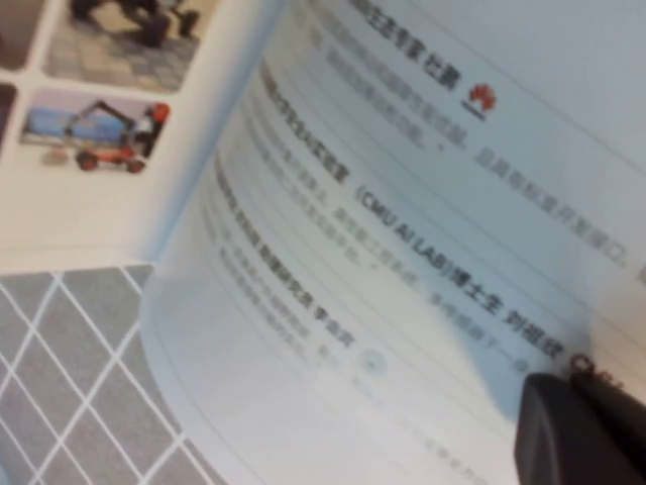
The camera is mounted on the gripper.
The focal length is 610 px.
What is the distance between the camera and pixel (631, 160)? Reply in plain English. The distance from the camera to pixel (631, 160) is 105 mm.
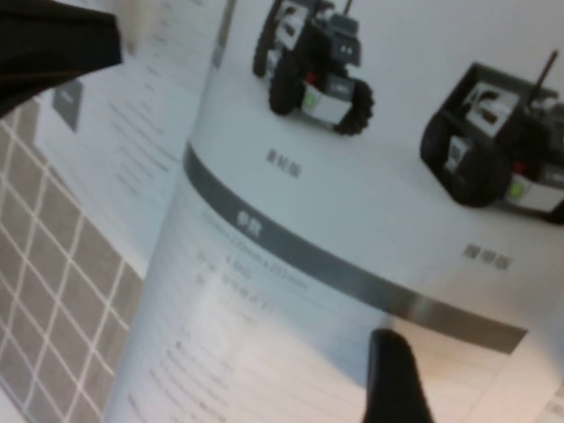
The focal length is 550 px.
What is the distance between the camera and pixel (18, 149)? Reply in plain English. The distance from the camera to pixel (18, 149) is 403 mm.
